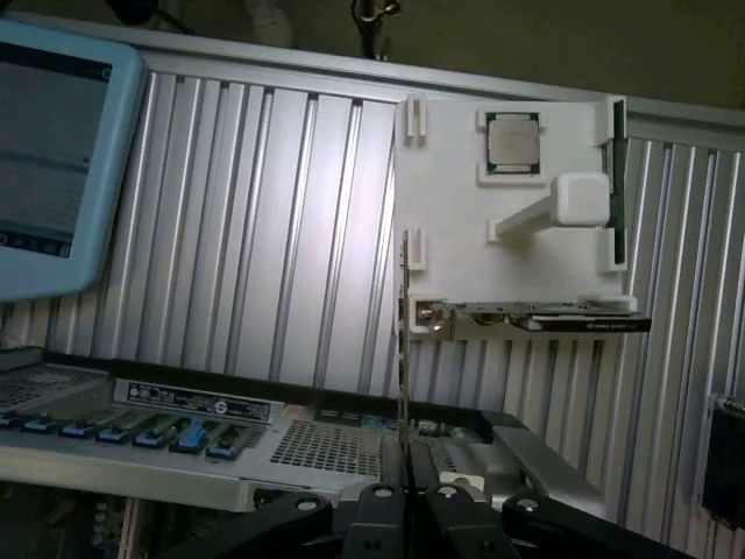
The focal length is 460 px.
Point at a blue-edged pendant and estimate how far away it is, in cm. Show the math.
Pixel: (45, 150)
Endpoints: (72, 34), (72, 292)
Apparent size = 292 − 34 = 258 px
Physical size ≈ 21.4 cm
Depth = focal length × physical size ÷ apparent size = 460 × 21.4 ÷ 258 = 38.2 cm
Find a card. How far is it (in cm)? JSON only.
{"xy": [548, 317], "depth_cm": 32.1}
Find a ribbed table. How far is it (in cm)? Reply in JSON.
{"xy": [268, 234], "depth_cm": 40.0}
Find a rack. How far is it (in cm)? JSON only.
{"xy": [465, 221], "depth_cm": 39.2}
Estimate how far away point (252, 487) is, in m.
0.227
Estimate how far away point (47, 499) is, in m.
0.324
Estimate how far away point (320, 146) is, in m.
0.404
